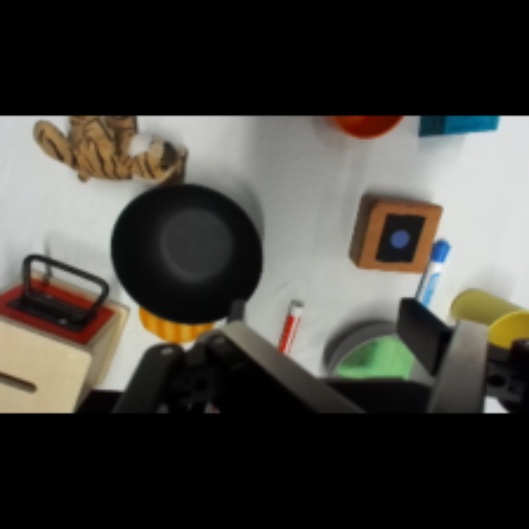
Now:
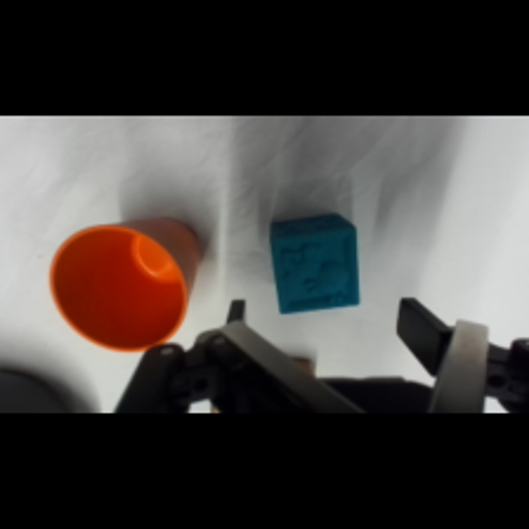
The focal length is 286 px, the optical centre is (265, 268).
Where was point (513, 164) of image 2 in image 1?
out of view
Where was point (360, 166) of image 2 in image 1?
out of view
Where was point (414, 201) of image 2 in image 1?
out of view
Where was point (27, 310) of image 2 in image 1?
[230, 148]
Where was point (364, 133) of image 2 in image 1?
out of view
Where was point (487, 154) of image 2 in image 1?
out of view
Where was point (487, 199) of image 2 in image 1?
out of view
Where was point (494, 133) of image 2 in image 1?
out of view
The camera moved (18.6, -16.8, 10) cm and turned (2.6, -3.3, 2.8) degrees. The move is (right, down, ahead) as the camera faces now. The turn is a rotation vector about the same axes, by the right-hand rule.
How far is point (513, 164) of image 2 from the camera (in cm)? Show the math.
Same point in image 1: out of view, so can't triangulate
Estimated depth ≈ 21.2 cm
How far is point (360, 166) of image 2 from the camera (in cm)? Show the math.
Same point in image 1: out of view, so can't triangulate
Estimated depth ≈ 21.5 cm
